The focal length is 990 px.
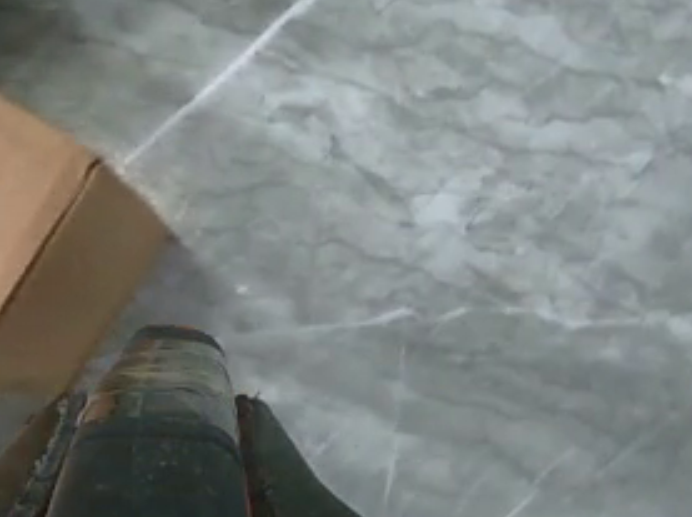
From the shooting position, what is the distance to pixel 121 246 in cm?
22.3

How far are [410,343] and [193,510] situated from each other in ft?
0.600

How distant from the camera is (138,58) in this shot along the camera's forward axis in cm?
27.9

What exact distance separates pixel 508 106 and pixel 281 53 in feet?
0.212

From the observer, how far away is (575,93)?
283mm

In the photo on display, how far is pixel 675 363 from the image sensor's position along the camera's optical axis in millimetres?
275

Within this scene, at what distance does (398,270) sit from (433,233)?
0.046 feet

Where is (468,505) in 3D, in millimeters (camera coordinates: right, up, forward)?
(32, -66, 267)

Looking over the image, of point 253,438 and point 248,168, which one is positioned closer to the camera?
point 253,438

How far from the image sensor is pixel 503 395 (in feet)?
0.891

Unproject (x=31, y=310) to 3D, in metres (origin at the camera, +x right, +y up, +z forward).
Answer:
(-0.062, -0.010, 0.188)

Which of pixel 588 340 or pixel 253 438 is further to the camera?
pixel 588 340

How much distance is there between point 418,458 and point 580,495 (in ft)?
0.142

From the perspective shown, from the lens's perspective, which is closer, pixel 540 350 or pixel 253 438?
pixel 253 438

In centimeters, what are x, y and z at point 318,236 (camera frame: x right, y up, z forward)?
(-0.8, 0.6, 27.5)

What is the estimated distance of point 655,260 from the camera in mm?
278

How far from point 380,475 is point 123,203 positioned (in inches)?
4.27

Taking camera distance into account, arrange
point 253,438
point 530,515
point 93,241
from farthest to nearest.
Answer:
point 530,515 > point 93,241 > point 253,438

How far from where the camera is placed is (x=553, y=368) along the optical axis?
27.3 centimetres

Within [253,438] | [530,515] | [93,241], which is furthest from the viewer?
[530,515]

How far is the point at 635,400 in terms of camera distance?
27.3cm

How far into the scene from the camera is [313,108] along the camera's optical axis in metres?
0.279

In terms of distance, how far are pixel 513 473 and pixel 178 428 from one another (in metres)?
0.174
